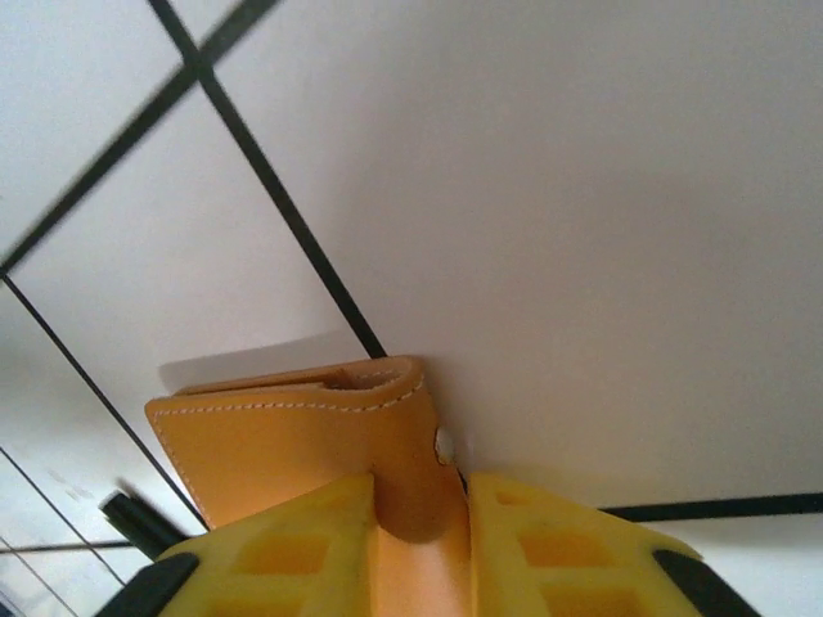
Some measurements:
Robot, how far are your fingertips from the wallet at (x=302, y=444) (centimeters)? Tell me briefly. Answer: The gap between the jaw tips and the wallet at (x=302, y=444) is about 2.5 cm.
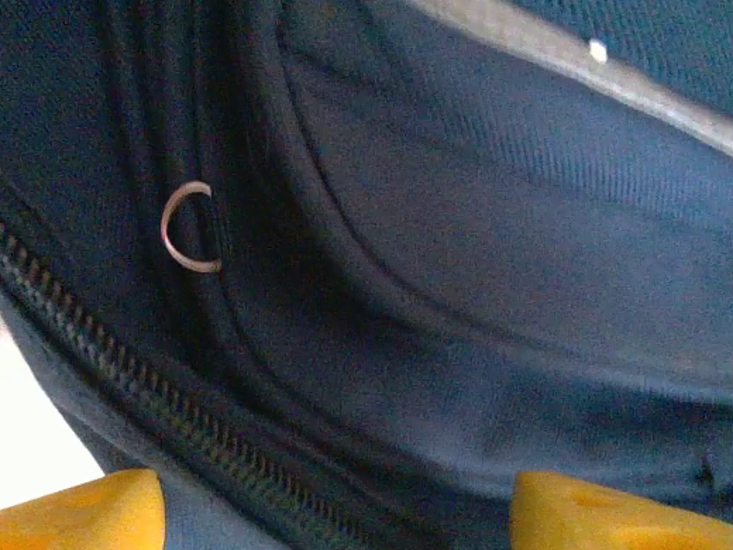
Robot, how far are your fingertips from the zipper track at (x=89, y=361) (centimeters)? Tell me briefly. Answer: The gap between the jaw tips and the zipper track at (x=89, y=361) is about 4.6 cm.
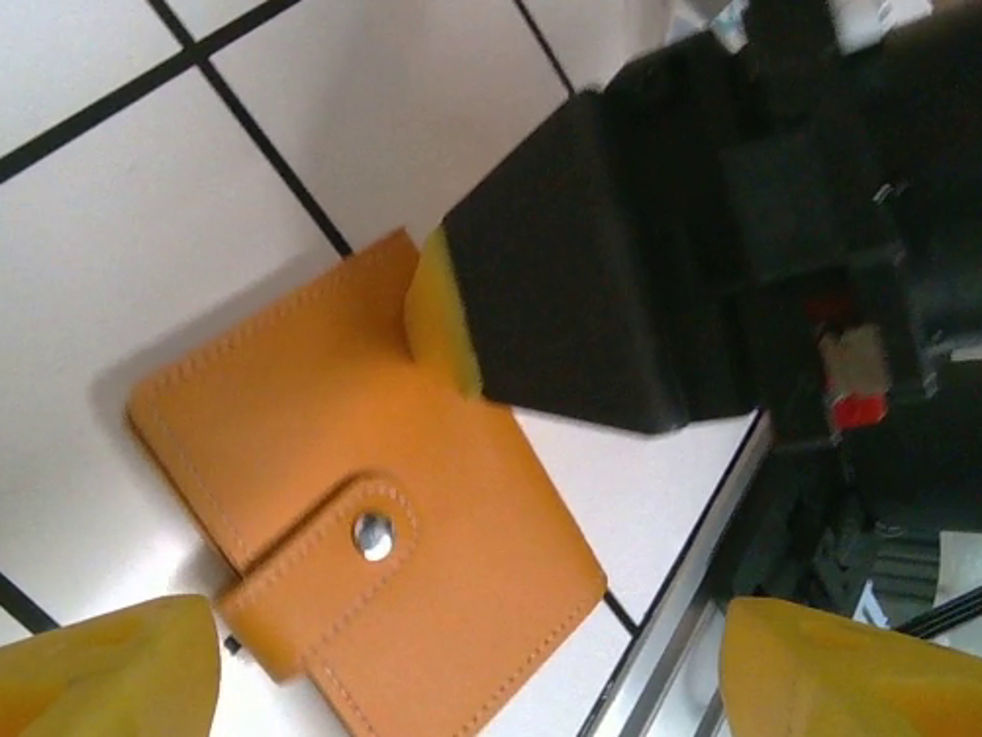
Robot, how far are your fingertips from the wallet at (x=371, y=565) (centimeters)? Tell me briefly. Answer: The gap between the jaw tips and the wallet at (x=371, y=565) is about 8.0 cm.
